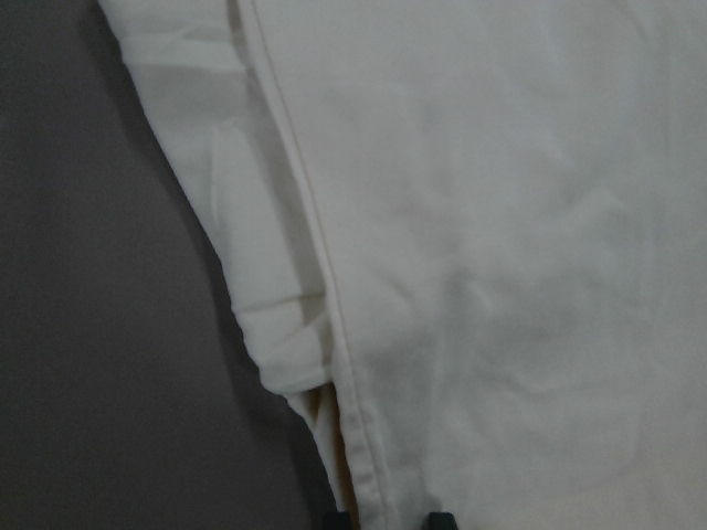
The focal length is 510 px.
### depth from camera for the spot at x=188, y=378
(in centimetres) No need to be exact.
15 centimetres

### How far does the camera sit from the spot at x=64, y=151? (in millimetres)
150 millimetres

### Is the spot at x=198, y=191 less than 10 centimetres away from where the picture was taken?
no

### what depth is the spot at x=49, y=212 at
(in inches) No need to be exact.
6 inches

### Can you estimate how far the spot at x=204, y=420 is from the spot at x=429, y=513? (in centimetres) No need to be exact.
7 centimetres

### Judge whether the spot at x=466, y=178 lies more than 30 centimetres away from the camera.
no

